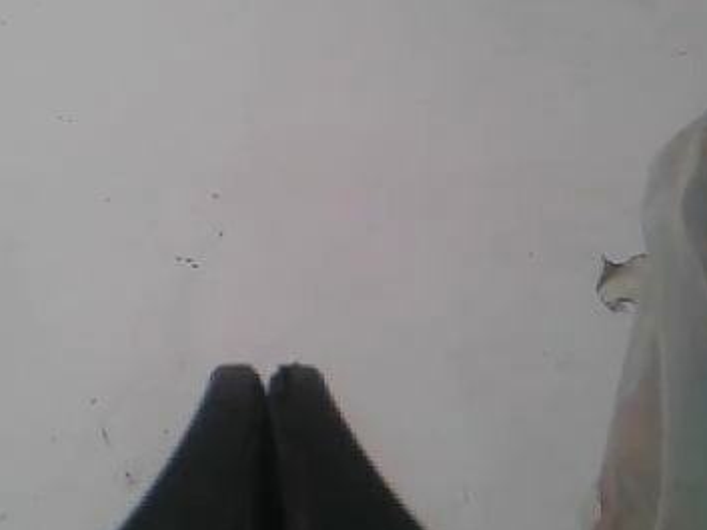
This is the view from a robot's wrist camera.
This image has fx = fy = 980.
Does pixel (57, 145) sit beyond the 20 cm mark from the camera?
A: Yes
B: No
A
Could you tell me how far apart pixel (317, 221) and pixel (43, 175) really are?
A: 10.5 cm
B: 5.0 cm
A
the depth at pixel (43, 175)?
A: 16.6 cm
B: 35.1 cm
B
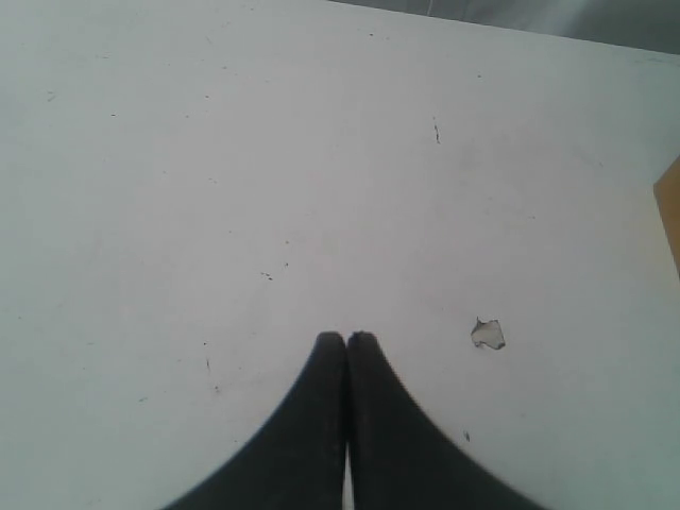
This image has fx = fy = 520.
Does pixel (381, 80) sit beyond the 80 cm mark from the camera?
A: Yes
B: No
B
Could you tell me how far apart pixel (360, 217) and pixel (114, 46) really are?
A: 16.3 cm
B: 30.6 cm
B
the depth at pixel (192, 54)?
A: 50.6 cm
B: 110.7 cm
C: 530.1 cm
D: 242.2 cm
A
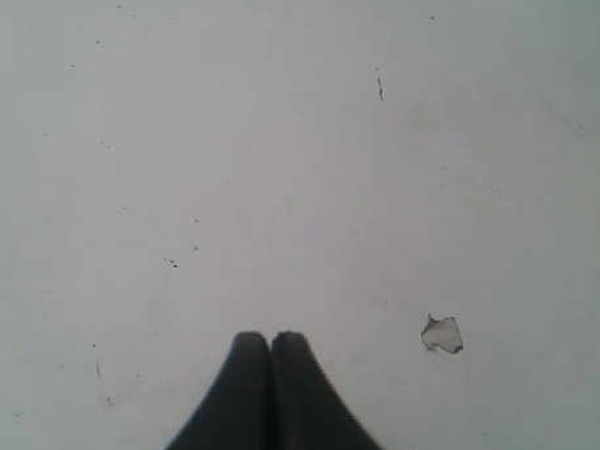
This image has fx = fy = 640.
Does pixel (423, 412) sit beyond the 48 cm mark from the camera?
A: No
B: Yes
A
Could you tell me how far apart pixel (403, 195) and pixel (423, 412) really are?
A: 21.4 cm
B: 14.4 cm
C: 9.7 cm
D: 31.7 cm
B
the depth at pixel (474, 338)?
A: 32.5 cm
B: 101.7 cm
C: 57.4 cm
A
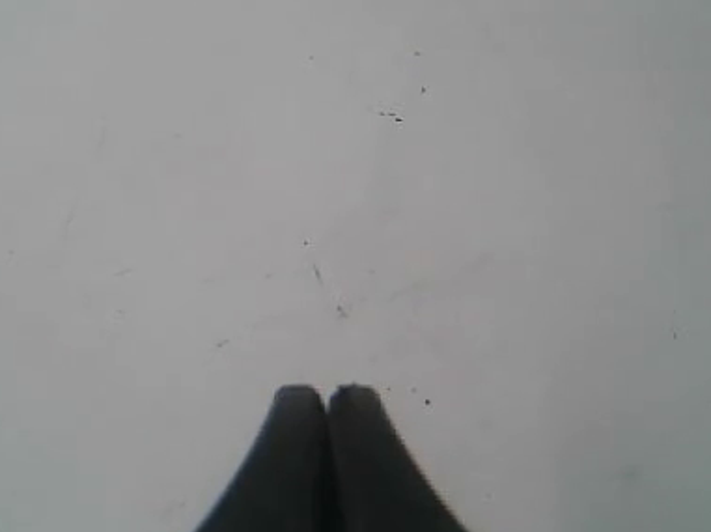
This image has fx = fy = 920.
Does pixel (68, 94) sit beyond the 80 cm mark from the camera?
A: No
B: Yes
A
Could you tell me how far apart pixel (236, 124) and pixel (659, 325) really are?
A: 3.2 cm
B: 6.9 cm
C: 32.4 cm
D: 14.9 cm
D
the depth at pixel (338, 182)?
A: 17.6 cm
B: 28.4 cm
B
